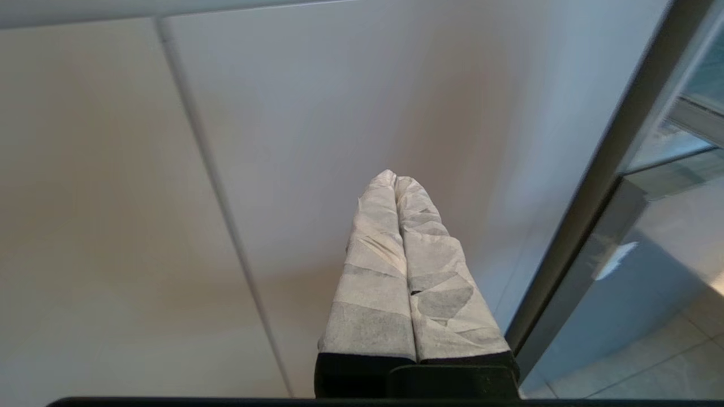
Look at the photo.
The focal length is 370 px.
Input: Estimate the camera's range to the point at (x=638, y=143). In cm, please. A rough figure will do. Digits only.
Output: 56
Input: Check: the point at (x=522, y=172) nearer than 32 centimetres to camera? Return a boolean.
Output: False
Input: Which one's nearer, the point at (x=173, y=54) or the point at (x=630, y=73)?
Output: point at (x=173, y=54)
